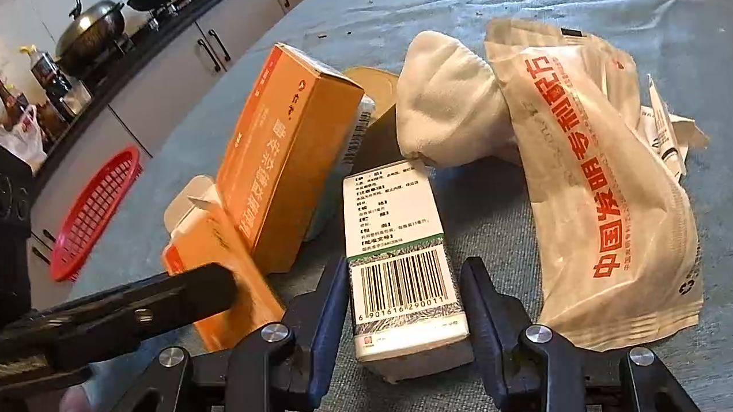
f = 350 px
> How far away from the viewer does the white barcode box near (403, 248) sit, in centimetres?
The white barcode box near (403, 248) sits about 11.4 cm away.
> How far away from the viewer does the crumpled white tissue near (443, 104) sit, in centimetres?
The crumpled white tissue near (443, 104) sits about 12.9 cm away.
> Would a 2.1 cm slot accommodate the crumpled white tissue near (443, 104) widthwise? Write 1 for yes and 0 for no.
0
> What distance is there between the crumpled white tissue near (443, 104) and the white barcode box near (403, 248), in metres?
~0.054 m
